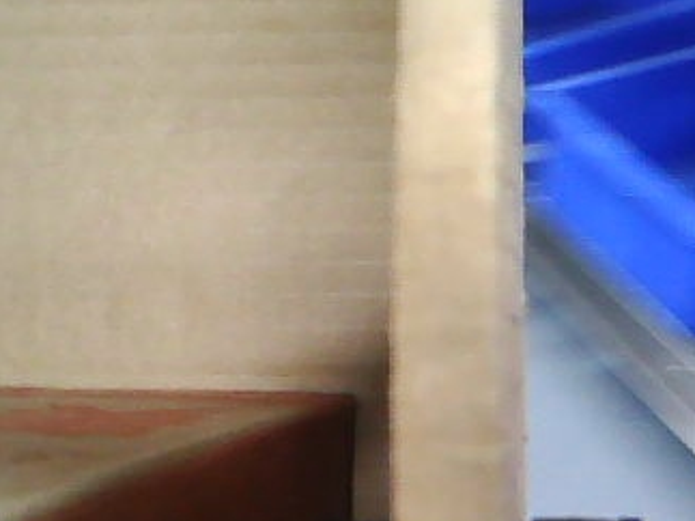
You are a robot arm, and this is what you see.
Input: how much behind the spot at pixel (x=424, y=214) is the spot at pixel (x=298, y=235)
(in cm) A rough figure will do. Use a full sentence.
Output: The range offset of the spot at pixel (x=298, y=235) beyond the spot at pixel (x=424, y=214) is 19 centimeters.
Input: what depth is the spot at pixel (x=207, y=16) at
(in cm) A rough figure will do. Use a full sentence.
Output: Looking through the camera, the spot at pixel (x=207, y=16) is about 27 centimeters away.
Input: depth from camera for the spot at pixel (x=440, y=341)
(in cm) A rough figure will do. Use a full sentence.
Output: The picture puts the spot at pixel (x=440, y=341) at a depth of 8 centimeters.
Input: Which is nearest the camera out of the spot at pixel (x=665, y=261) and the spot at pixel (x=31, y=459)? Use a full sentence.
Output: The nearer to the camera, of the spot at pixel (x=665, y=261) and the spot at pixel (x=31, y=459), is the spot at pixel (x=31, y=459).
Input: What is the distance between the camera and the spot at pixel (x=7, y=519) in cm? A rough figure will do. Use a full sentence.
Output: The camera is separated from the spot at pixel (x=7, y=519) by 10 centimeters.
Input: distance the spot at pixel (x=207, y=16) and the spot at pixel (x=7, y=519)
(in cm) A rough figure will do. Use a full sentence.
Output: Taking depth into account, the spot at pixel (x=207, y=16) and the spot at pixel (x=7, y=519) are 19 centimeters apart.
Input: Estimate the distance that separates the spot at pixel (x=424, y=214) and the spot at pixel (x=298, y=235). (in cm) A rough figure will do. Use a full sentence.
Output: The spot at pixel (x=298, y=235) lies at a distance from the spot at pixel (x=424, y=214) of about 19 centimeters.
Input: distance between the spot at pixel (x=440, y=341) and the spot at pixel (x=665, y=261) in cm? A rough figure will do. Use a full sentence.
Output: In the real scene, the spot at pixel (x=440, y=341) and the spot at pixel (x=665, y=261) are separated by 93 centimeters, point to point.
